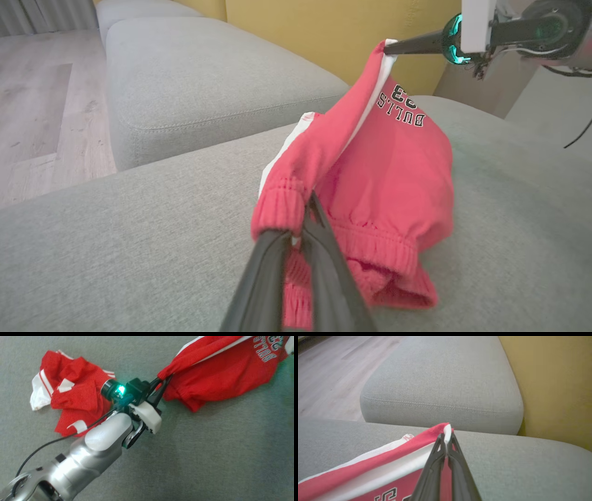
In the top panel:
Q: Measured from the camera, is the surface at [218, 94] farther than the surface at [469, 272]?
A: yes
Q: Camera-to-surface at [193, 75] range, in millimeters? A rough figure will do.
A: 488 mm
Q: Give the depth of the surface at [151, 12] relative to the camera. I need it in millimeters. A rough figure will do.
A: 1258 mm
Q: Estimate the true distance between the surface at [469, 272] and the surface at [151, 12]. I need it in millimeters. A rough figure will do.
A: 1722 mm
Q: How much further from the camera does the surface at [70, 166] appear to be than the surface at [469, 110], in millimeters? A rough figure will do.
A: 288 mm
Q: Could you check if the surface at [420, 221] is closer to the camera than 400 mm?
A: yes
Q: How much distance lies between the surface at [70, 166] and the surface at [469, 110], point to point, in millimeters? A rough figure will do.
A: 1169 mm
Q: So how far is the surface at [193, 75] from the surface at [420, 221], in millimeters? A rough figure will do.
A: 508 mm
